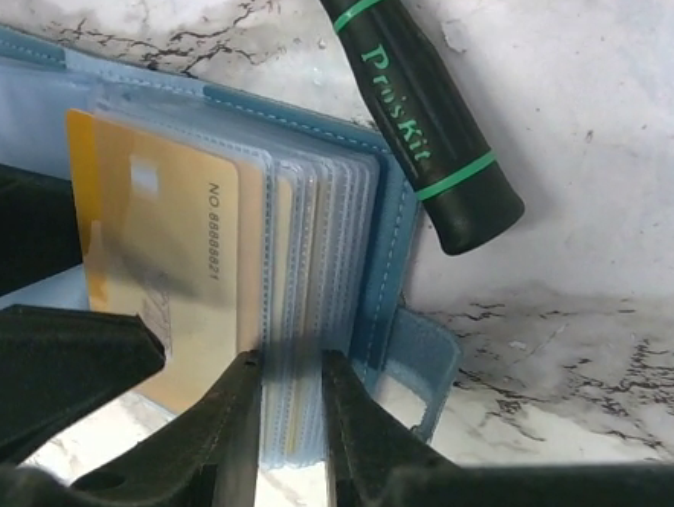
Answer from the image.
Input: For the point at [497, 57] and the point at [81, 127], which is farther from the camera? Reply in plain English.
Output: Between the point at [497, 57] and the point at [81, 127], the greater distance from the camera belongs to the point at [81, 127].
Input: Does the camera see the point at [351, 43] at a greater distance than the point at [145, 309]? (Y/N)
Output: N
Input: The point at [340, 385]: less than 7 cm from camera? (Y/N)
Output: N
